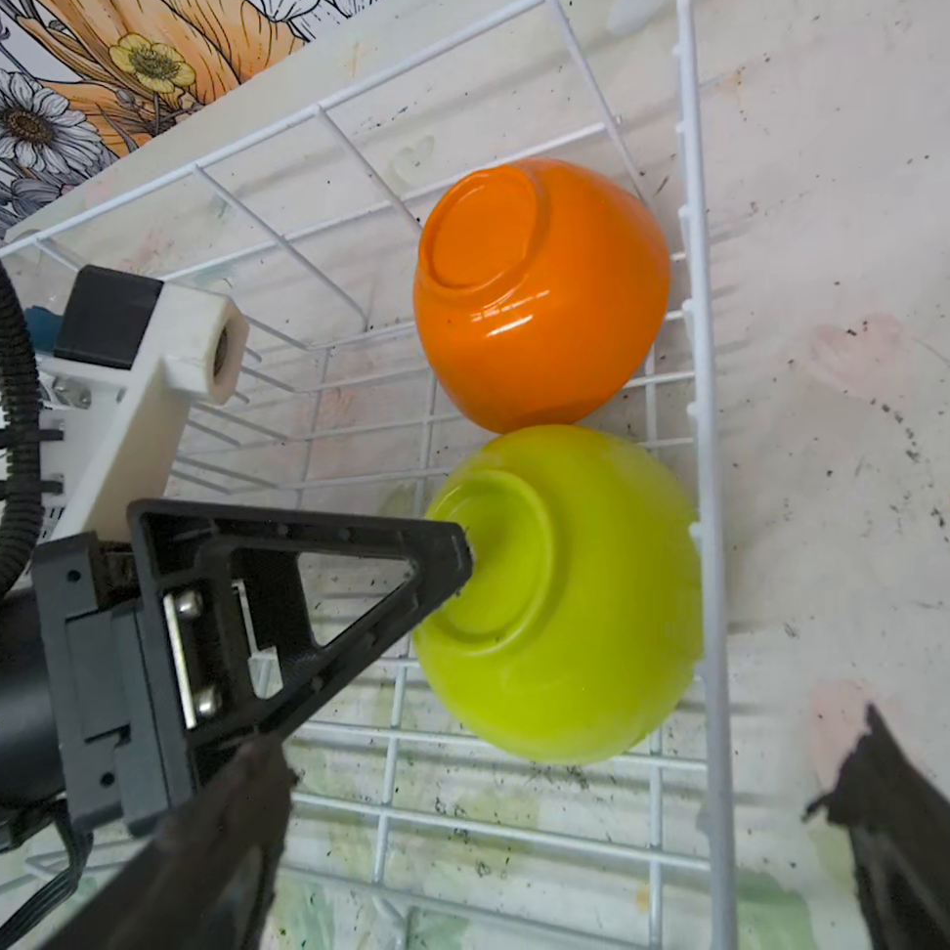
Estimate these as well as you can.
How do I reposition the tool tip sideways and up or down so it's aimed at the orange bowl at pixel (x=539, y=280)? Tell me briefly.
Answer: The move is 0.6 centimetres left and 1.7 centimetres up.
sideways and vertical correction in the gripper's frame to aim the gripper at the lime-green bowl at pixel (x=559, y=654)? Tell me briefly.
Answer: Go 0.1 centimetres right and 5.6 centimetres down.
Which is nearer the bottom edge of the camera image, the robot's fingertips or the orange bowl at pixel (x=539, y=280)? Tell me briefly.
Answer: The robot's fingertips are nearer the bottom of the camera image than the orange bowl at pixel (x=539, y=280).
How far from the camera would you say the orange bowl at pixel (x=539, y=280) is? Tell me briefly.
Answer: I'd say 23.5 centimetres.
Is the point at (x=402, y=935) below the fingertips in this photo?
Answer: Yes.
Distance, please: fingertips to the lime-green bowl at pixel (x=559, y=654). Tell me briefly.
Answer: Around 9.2 centimetres, I'd say.
